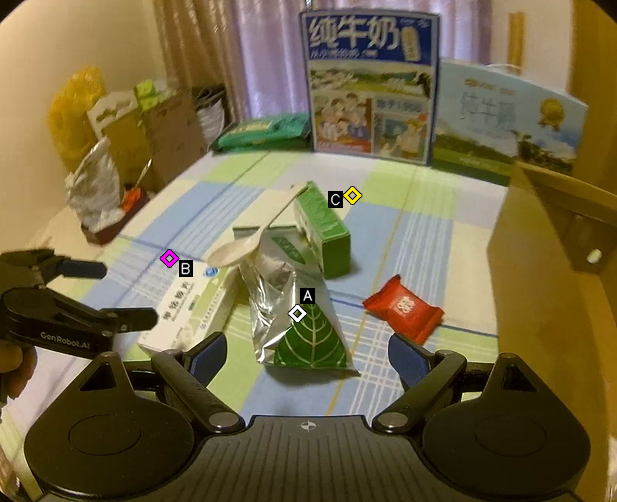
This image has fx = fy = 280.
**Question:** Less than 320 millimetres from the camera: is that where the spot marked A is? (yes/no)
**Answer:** Yes.

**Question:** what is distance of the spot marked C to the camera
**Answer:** Its depth is about 421 millimetres.

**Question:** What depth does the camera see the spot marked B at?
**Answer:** Around 363 millimetres.

